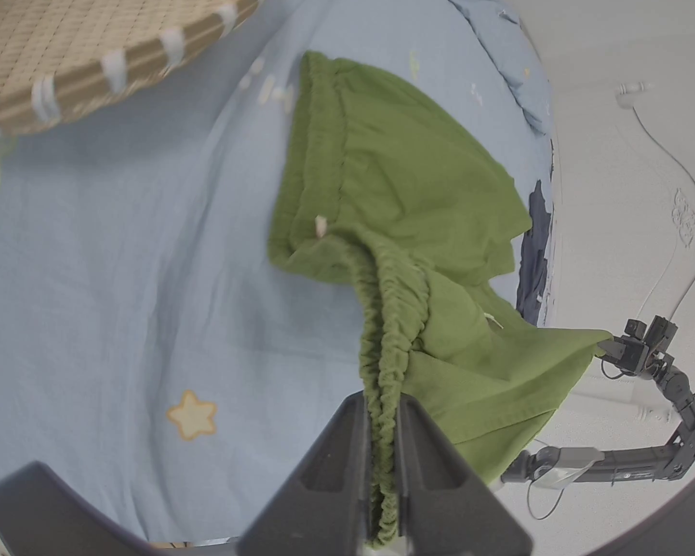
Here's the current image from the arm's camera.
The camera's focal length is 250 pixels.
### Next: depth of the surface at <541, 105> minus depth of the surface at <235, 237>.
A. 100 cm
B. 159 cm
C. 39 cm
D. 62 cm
C

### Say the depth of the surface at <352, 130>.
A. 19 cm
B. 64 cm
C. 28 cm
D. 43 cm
A

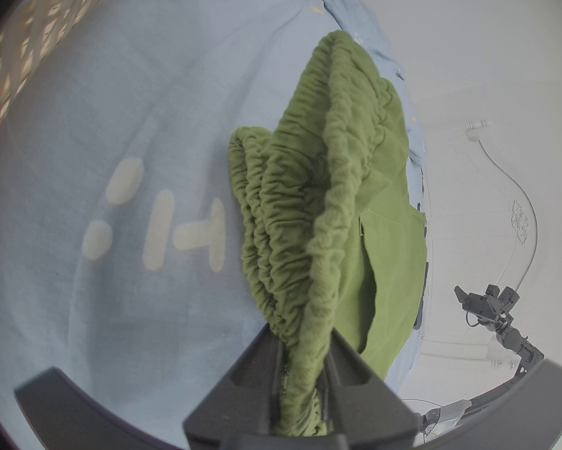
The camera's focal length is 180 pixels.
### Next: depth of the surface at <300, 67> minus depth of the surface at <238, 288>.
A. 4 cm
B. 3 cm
A

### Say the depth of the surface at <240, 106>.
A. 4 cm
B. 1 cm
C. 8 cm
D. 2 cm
C

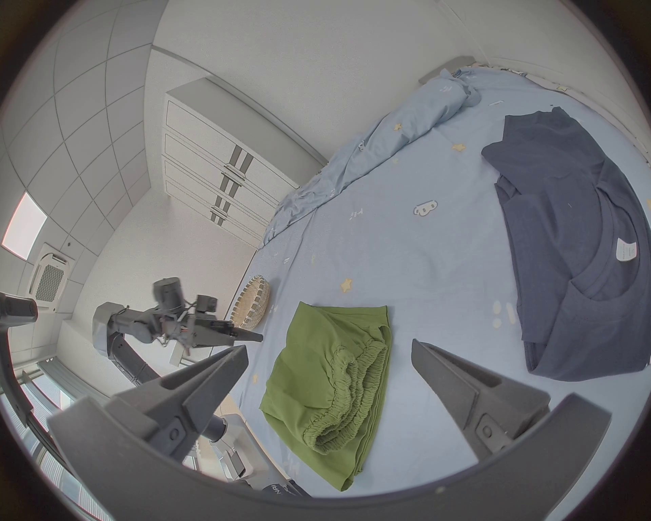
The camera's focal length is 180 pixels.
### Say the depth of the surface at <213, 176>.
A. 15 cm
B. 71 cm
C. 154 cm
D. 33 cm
C

